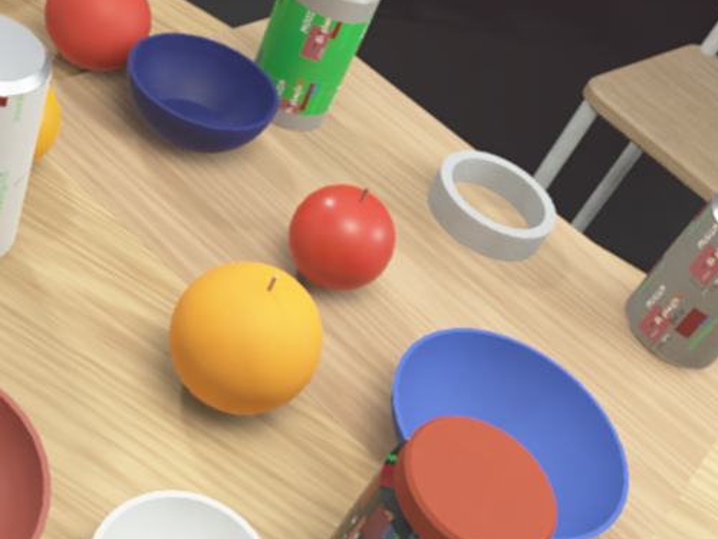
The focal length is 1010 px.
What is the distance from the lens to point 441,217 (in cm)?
72.6

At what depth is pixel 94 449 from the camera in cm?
48.2

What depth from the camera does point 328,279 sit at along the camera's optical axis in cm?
60.4

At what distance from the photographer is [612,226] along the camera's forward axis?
2202 millimetres

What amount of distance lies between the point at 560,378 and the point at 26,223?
0.324 meters

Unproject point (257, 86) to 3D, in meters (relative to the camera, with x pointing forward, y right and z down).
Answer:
(0.703, -0.071, -0.127)

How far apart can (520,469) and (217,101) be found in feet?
1.263

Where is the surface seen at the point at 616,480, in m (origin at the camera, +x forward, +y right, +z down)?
(0.559, 0.141, 0.116)

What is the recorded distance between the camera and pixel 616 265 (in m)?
0.782

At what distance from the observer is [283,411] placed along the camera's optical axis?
547 millimetres

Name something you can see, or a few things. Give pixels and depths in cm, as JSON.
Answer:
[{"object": "can", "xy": [717, 279], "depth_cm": 66.8}]

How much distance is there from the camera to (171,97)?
2.302ft

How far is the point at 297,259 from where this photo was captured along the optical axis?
0.608 m
